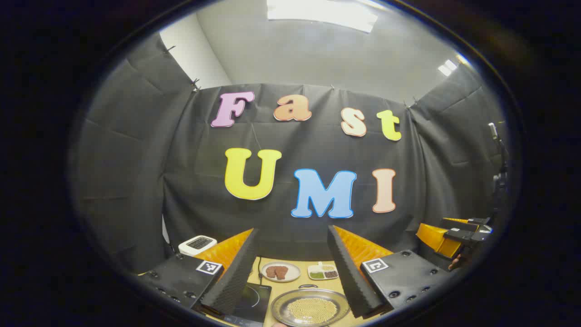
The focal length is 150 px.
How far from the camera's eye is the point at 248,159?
88.6cm

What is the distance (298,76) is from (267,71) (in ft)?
1.93

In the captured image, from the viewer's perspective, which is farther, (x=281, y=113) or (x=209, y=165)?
(x=281, y=113)

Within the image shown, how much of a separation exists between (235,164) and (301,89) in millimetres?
823

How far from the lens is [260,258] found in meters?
0.75

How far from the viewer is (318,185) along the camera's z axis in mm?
844

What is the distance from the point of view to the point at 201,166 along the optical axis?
858 millimetres

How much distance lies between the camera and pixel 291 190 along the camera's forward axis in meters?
0.84

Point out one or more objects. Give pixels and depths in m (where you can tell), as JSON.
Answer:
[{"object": "plate", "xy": [280, 271], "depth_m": 0.590}, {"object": "black induction cooktop", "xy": [252, 298]}, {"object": "pot", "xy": [279, 304]}, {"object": "small loop handle", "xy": [307, 286]}]

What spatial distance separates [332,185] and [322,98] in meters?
0.75

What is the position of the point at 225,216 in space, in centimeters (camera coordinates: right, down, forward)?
(-41.0, 36.8, 80.1)

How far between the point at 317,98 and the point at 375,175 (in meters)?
0.77

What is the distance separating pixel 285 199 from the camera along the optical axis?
0.83m

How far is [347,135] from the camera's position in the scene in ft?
3.03

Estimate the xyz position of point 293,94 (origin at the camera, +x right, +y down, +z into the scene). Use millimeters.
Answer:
(26, -622, 1007)

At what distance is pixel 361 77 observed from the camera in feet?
6.05

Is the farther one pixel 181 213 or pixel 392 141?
pixel 392 141
